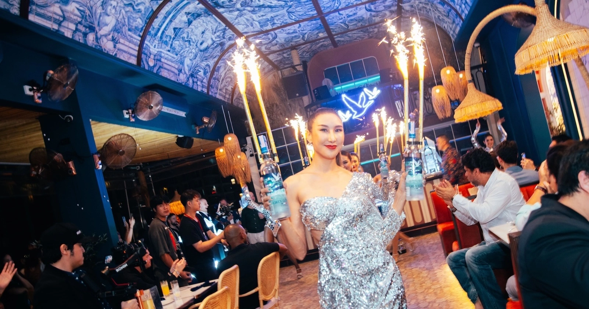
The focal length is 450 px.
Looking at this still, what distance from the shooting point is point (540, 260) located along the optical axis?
1513mm

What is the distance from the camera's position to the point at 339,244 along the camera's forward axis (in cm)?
203

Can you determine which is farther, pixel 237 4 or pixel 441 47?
pixel 441 47

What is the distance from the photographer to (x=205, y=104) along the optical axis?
9945 mm

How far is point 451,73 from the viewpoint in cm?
758

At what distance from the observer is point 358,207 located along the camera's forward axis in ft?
6.71

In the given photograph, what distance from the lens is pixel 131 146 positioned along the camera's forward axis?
5.82 meters

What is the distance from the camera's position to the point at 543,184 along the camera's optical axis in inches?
123

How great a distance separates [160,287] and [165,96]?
426 cm

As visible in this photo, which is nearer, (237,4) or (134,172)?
(237,4)

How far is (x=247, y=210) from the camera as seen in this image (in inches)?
268

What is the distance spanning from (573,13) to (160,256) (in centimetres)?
531

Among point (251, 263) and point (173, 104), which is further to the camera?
point (173, 104)

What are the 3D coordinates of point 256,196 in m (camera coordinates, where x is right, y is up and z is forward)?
(-0.99, -1.09, 11.66)

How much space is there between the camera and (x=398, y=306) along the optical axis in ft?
6.62

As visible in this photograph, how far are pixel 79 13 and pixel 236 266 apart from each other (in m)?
3.33

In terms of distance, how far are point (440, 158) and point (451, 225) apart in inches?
170

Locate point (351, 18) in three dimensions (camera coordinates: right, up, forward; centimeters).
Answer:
(118, 282, 945)

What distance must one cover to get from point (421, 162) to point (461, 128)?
912cm

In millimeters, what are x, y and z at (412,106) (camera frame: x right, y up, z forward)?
(2854, 1166, 11008)

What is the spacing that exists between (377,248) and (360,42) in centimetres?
993

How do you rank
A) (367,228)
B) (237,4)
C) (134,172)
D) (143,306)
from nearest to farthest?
(367,228) → (143,306) → (237,4) → (134,172)

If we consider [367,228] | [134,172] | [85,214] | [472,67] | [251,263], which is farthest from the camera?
[134,172]
